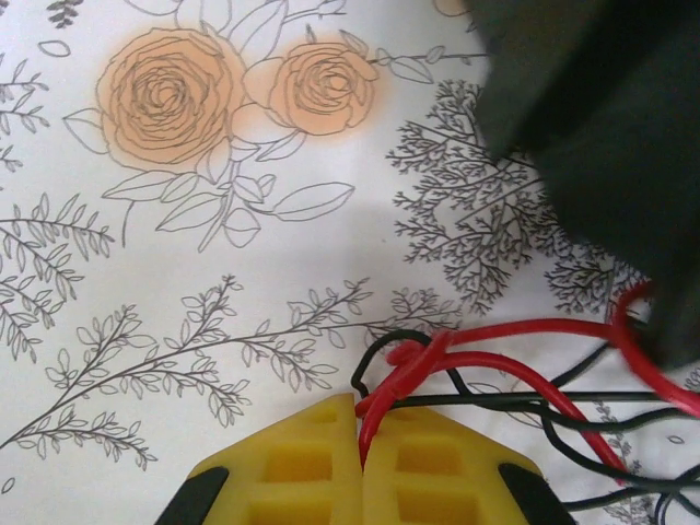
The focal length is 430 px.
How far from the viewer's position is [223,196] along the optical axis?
107 millimetres

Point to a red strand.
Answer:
[482, 359]

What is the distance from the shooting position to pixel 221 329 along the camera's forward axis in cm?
10.3

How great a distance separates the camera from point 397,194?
0.345 feet

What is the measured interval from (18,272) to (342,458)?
0.10 metres

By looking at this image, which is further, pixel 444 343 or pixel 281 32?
pixel 281 32

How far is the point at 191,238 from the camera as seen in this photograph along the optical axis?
10.6cm

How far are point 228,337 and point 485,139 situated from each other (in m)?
0.08

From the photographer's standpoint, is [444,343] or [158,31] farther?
[158,31]

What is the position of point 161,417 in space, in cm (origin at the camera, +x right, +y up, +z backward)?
(-4.6, -3.7, -10.1)

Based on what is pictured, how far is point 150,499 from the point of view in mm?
98

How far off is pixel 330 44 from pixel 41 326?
10.3 cm

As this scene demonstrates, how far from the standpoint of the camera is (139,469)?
0.327 ft

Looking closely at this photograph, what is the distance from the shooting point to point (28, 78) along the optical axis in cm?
11.5

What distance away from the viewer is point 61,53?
11.5 centimetres

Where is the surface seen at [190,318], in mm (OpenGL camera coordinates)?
(-40, -14, -104)

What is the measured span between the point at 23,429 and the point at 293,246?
0.08 meters
